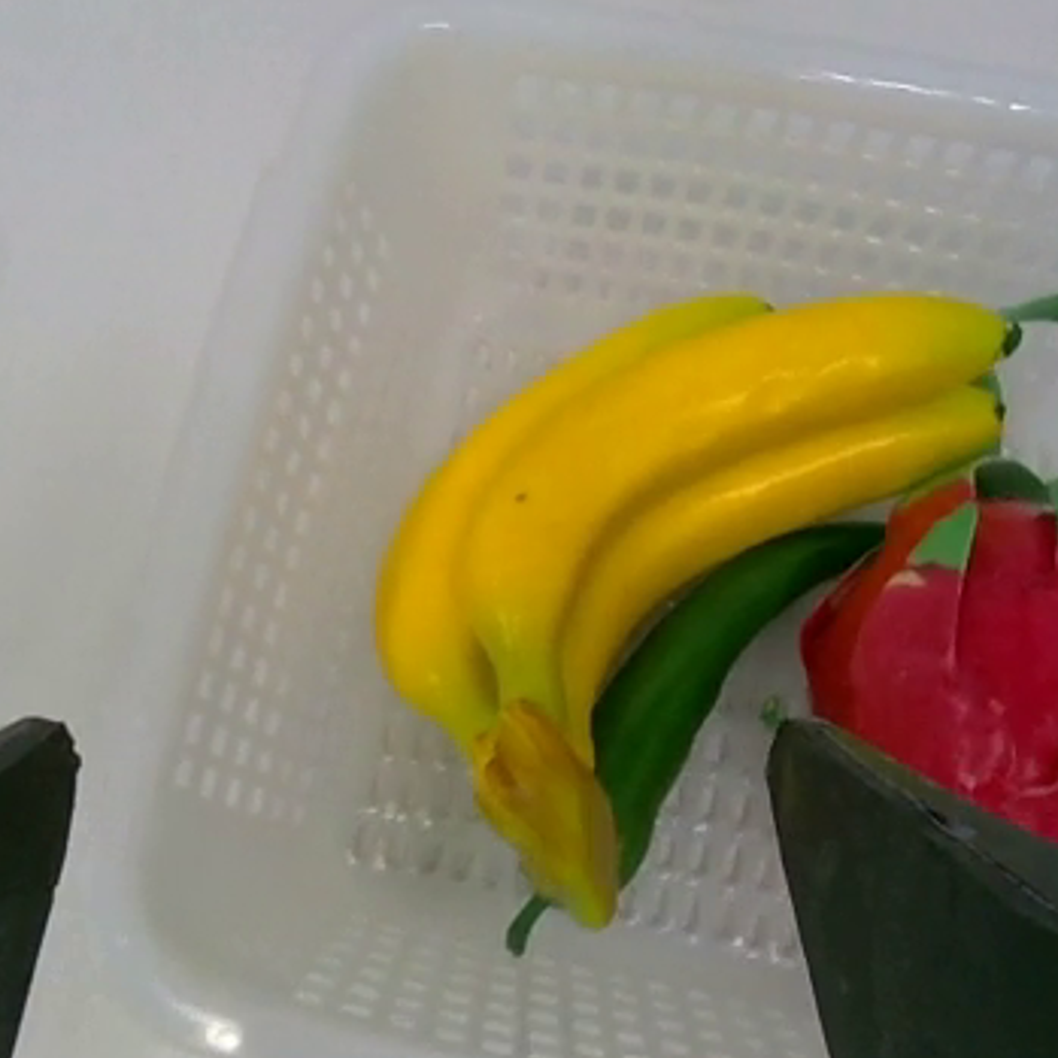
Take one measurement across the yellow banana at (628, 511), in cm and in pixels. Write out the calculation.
True size ≈ 13.6 cm
Opposite edges: (479, 641), (877, 298)
Apparent size = √((877 − 479)² + (641 − 298)²) = 525 px
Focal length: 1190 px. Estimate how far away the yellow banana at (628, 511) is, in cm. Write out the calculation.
Distance from the camera = focal length × true size ÷ apparent size = 1190 × 13.6 ÷ 525 = 30.8 cm
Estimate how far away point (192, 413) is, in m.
0.27
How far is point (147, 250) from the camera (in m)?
0.41
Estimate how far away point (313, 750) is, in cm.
33.5
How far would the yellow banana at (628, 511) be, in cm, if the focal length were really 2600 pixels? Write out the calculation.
Distance from the camera = focal length × true size ÷ apparent size = 2600 × 13.6 ÷ 525 = 67.4 cm
